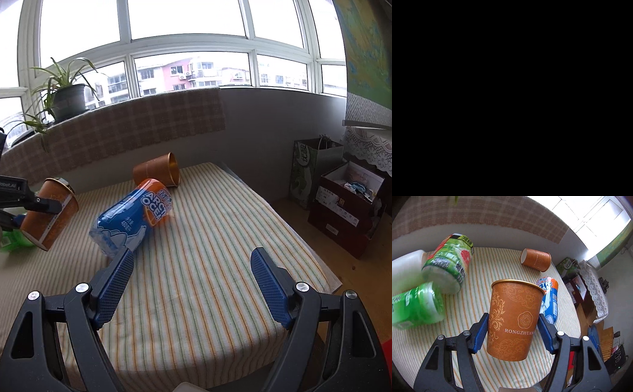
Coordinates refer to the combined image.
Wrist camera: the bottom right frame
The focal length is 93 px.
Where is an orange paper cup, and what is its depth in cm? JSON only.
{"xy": [512, 316], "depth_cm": 8.5}
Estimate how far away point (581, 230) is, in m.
1.127
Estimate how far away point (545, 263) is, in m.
0.267
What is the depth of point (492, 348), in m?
0.083
